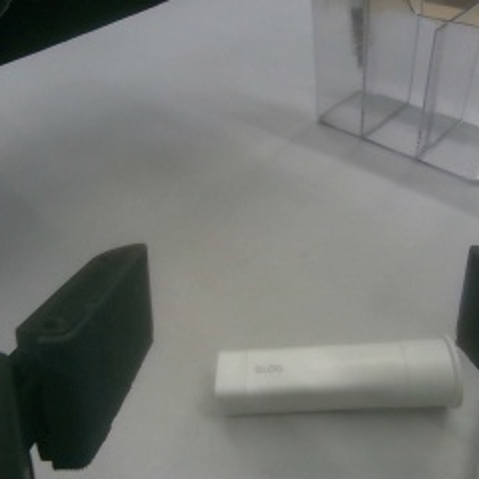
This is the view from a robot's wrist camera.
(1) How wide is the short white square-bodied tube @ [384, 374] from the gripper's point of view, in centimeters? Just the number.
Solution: 2.2
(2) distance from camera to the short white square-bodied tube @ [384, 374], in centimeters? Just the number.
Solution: 15.4
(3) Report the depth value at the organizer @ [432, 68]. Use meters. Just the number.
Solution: 0.227
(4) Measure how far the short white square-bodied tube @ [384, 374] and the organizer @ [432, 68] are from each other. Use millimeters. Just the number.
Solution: 163
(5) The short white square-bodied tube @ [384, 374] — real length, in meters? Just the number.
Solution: 0.086
